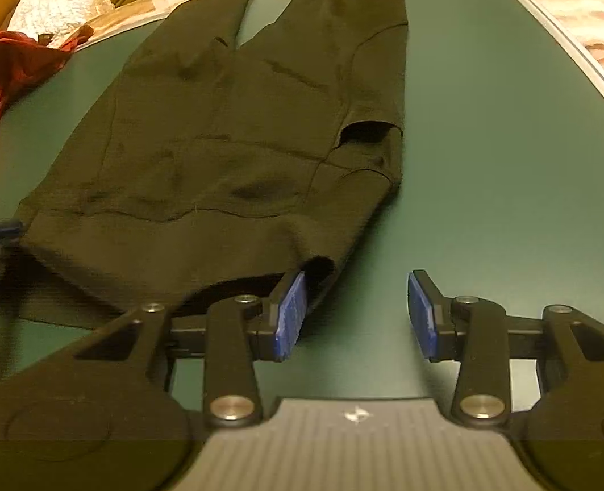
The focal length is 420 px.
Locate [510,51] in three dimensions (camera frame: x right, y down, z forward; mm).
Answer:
(175, -164, 301)

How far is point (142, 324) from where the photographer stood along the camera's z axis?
89 millimetres

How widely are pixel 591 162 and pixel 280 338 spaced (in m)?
0.222

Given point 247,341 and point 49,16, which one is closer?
point 247,341

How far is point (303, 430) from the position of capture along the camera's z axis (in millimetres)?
57

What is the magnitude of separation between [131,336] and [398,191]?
17.7 centimetres

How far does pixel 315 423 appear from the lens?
0.191ft

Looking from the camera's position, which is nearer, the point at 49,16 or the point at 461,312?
the point at 461,312

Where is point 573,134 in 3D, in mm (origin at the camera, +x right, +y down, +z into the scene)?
(174, -69, 226)

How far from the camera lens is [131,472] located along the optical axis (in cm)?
4.7

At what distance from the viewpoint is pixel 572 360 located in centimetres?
6.4

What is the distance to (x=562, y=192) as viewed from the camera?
0.671ft

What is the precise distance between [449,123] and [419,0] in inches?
9.58

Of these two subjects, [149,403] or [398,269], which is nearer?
[149,403]

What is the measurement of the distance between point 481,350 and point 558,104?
0.253 meters

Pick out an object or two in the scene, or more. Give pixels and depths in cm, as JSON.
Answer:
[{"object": "green mat", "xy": [526, 177], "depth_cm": 21.8}]

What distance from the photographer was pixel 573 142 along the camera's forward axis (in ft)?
0.730

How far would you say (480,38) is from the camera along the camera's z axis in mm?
324
